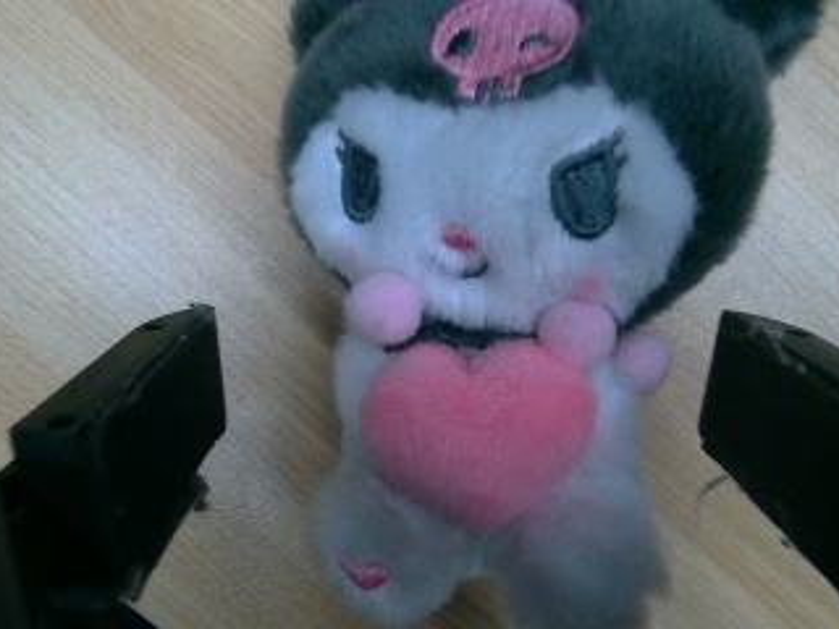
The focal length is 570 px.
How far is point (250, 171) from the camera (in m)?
0.119
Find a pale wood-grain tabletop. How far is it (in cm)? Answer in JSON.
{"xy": [27, 171], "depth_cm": 11.8}
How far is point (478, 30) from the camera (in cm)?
7.4
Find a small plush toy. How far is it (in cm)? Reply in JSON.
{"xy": [502, 263], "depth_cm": 7.4}
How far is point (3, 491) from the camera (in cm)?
6.1
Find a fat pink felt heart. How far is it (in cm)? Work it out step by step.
Position in the image: (481, 428)
Edge pixels: (386, 369), (569, 470)
Size in pixels = sqrt((569 - 386)^2 + (470 - 369)^2) = 209 px
True size ≈ 2.7 cm
Depth = focal length * true size / size in pixels = 570 * 2.7 / 209 = 7.4 cm
